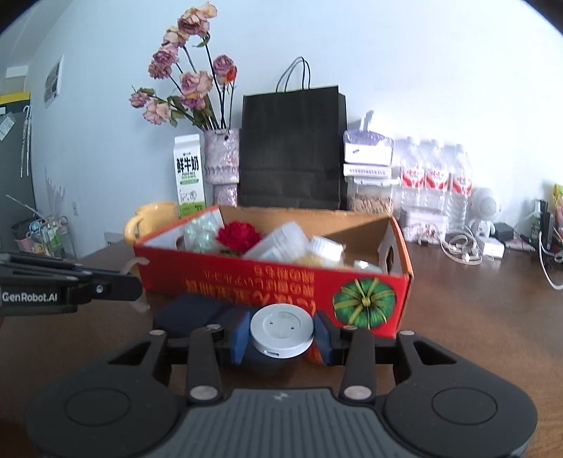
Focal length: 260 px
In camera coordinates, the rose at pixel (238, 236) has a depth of 33.6cm.
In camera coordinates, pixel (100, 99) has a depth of 88.7cm.
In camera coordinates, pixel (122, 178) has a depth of 98.3cm.
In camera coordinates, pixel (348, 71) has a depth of 53.3cm.
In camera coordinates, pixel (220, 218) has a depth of 50.1cm.
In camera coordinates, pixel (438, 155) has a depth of 51.3cm.
